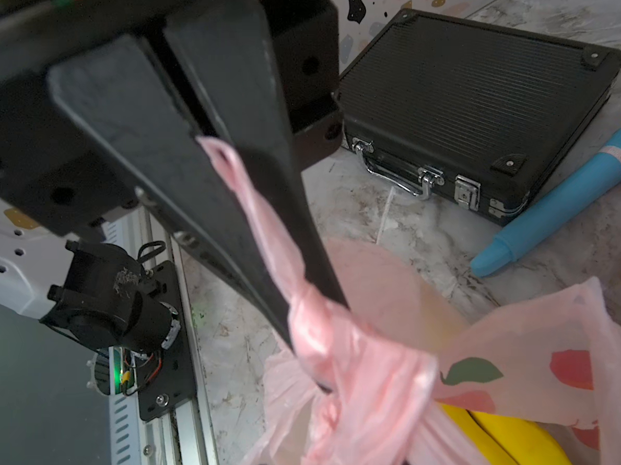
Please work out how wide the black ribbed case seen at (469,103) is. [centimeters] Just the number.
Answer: 29.4
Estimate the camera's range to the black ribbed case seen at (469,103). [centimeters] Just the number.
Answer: 39.5
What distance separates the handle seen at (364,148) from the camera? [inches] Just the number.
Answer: 17.7
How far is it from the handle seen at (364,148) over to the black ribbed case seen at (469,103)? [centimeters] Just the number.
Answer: 12.9
